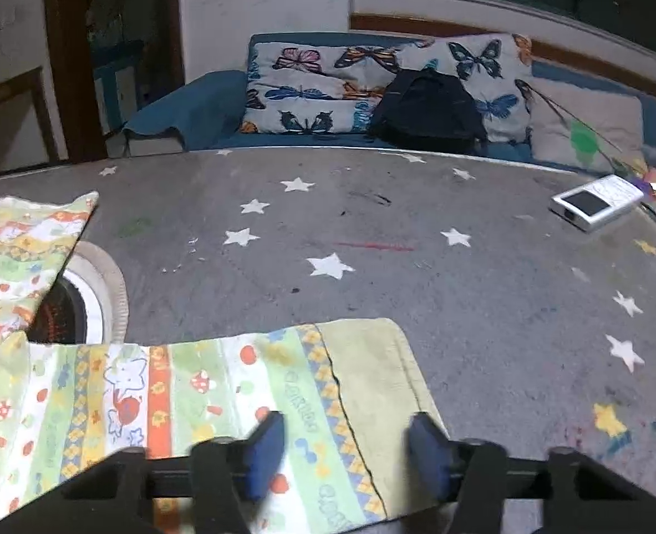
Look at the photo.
(1) Say the depth of the point at <332, 306>.
Solution: Approximately 0.240 metres.
(2) For this image, determine the depth of the point at <442, 215>.
Solution: It's 0.333 metres away.
(3) Tell me how far into the scene the point at <161, 387> sits, measured from the camera.
Solution: I'd say 0.180 metres.
(4) Distance of the point at <15, 164> from the lens?
Solution: About 2.207 metres.
(5) So how far away from us is the point at <428, 500> in this picture?
Solution: It's 0.139 metres away.
(6) Does the point at <304, 0> lie farther from the camera than the point at <297, 389>?
Solution: yes
(7) How far are the point at <15, 164> and the point at <332, 306> from each other?
Solution: About 3.044 metres, straight-line.
